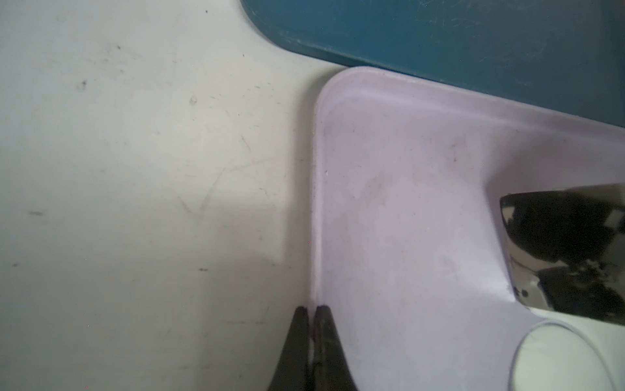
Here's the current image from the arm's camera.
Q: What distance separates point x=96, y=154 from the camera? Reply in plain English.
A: Point x=96, y=154 sits about 8.9 centimeters away.
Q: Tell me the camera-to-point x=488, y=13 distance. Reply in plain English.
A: Depth: 16.3 centimeters.
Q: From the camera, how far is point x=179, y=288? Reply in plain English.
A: Depth: 9.0 centimeters.
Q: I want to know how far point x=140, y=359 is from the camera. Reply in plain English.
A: I'd say 8.3 centimeters.
